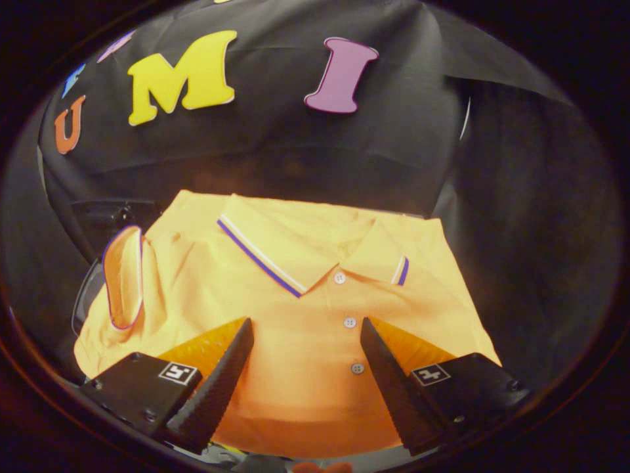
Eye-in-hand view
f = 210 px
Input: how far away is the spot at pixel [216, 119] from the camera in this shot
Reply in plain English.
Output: Somewhere near 17.8 inches.
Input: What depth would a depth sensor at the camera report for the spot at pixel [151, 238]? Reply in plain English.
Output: Looks like 7.2 inches.
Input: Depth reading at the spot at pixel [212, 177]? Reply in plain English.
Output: Close to 23.3 inches.
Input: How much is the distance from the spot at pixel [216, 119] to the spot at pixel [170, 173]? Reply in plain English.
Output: The distance is about 10.5 inches.
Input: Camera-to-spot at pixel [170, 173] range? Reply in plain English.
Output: It's 21.9 inches away.
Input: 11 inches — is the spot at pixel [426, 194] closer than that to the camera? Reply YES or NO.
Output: NO
